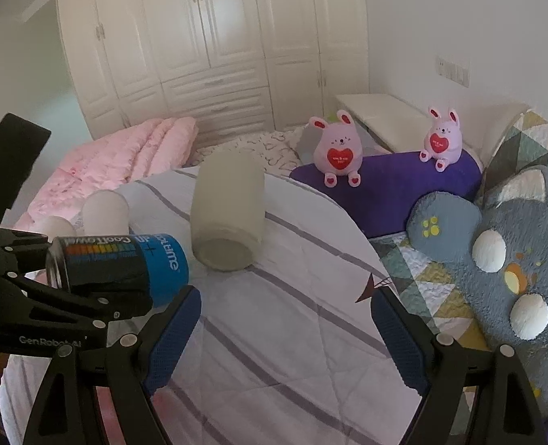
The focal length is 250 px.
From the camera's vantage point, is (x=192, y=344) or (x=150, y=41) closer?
(x=192, y=344)

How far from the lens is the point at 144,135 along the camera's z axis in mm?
1140

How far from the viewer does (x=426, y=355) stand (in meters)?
0.060

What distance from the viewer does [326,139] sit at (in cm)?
51.2

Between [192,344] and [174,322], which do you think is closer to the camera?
[174,322]

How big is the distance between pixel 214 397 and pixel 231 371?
0.025 metres

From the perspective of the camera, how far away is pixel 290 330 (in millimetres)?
180

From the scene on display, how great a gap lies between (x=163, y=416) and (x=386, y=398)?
0.163 metres

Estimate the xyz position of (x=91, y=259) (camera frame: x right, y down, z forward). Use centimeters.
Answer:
(-11.4, 2.2, 12.4)

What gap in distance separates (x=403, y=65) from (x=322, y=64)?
24.87 inches

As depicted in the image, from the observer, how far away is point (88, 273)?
11.7cm

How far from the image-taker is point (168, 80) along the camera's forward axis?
4.935 ft

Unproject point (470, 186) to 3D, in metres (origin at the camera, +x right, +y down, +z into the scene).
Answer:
(0.543, -0.101, 0.528)

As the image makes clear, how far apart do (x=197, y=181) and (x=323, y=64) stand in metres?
1.754

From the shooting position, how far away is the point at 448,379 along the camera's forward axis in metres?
0.048

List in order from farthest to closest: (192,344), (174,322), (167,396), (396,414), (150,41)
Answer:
(150,41) → (192,344) → (167,396) → (396,414) → (174,322)

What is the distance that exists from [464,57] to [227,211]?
116.3cm

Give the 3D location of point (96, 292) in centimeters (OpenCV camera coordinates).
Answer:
(-10.7, 4.2, 11.8)

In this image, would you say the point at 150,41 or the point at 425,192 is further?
the point at 150,41

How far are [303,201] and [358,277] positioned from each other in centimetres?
11.7

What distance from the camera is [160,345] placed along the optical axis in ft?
0.233

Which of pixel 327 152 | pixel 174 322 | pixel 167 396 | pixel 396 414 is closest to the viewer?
pixel 174 322

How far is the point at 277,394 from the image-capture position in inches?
5.64
